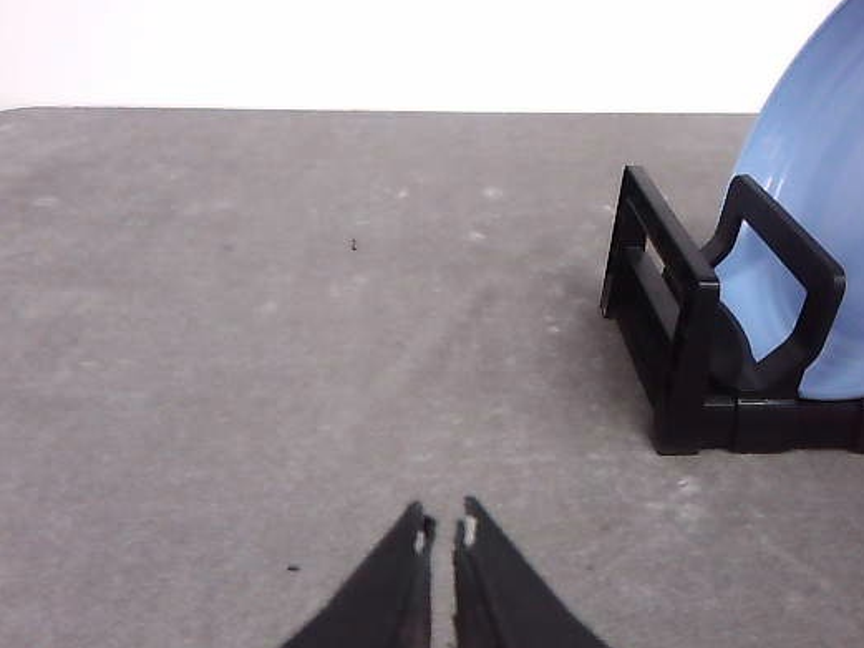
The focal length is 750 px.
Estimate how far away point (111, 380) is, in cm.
34.6
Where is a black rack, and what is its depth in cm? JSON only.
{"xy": [715, 398], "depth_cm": 30.7}
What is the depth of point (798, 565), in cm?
26.1
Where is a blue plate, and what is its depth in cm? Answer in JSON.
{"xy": [848, 146], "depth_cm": 36.9}
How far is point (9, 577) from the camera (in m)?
0.252
